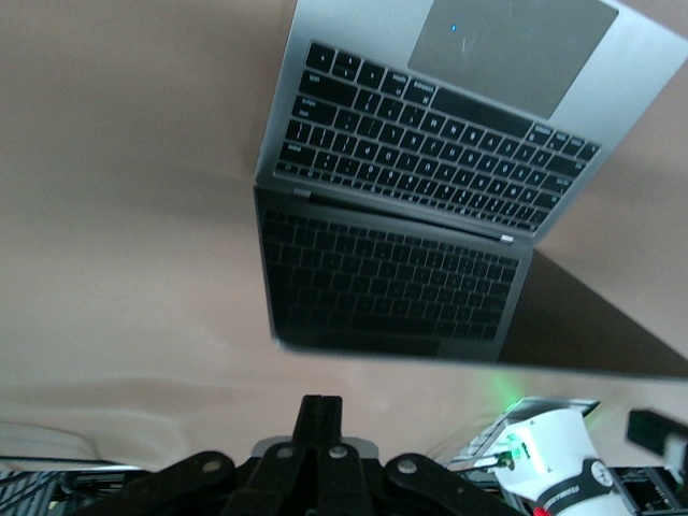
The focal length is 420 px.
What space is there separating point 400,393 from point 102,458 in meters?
0.430

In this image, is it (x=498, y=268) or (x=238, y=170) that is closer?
(x=238, y=170)

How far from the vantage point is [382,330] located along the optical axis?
0.209 m

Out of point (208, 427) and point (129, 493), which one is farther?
point (208, 427)

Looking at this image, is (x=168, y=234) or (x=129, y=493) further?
(x=168, y=234)

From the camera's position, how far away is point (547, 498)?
663mm

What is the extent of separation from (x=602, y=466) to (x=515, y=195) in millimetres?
546

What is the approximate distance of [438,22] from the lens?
281 millimetres

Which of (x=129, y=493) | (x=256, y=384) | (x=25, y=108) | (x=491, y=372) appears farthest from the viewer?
(x=491, y=372)

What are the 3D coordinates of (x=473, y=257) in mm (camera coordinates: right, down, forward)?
(114, -5, 375)

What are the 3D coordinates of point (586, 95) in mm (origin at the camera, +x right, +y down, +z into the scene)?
(195, -137, 337)

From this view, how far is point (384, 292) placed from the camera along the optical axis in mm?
251

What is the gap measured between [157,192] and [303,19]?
0.173 meters

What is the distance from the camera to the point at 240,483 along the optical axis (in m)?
0.112

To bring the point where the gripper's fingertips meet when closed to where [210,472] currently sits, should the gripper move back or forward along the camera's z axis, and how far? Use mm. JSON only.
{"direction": "back", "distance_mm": 58}

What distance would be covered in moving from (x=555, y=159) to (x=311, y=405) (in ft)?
1.094

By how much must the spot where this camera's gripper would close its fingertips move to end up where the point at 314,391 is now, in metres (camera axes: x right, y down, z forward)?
(-0.034, 0.112, 0.398)

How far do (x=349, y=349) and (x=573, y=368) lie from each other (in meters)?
0.138

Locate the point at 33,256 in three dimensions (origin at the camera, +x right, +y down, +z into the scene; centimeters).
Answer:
(-26.6, -0.5, 35.0)

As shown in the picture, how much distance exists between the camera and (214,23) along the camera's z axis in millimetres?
263

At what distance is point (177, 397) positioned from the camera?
1.693ft

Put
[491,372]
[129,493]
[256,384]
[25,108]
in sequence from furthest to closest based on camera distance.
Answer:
1. [491,372]
2. [256,384]
3. [25,108]
4. [129,493]

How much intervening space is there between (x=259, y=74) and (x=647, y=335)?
0.347m

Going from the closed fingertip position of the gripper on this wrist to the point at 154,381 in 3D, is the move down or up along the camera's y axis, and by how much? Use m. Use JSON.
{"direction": "down", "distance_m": 0.077}

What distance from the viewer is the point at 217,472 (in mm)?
106

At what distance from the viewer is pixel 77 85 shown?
27.2cm

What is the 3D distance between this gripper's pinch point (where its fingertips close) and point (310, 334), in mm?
38
